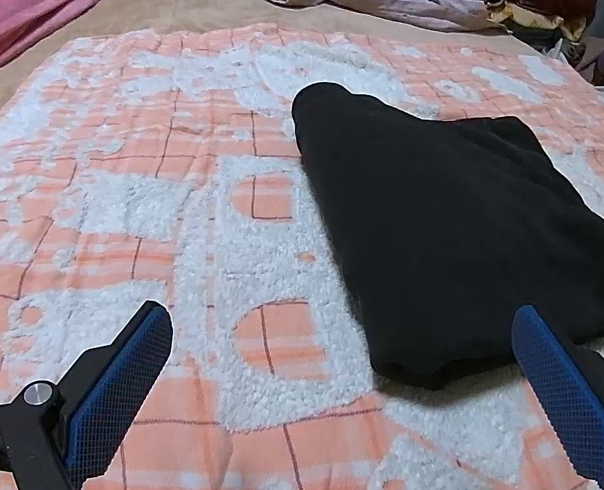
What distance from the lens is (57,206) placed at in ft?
0.924

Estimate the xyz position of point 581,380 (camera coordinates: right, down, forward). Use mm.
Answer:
(58, 31, 71)

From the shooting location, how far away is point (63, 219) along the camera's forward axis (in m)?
0.274

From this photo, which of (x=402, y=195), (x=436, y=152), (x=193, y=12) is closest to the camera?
(x=402, y=195)

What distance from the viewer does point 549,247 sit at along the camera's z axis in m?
0.222

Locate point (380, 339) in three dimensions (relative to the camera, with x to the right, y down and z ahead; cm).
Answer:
(3.6, 4.4, 19.1)

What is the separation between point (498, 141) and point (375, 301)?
192 millimetres

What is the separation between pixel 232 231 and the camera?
0.933ft

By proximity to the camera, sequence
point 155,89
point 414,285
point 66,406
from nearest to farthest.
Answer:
point 66,406 < point 414,285 < point 155,89

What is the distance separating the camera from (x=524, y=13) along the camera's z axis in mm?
1413

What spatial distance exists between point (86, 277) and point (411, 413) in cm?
20.3

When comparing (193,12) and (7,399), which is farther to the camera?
(193,12)

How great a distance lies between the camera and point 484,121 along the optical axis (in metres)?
0.328

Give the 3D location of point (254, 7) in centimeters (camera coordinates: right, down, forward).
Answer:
(-11.0, -49.5, 78.1)

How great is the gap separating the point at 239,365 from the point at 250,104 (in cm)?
30.0

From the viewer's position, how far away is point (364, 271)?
21.6cm

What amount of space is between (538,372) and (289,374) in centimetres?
13.8

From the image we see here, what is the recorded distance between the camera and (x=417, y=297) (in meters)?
0.191

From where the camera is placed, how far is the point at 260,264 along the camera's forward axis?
0.265 m

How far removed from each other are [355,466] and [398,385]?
0.049 m

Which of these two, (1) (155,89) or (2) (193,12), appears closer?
(1) (155,89)

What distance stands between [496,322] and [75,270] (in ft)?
0.807

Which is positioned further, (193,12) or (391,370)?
(193,12)
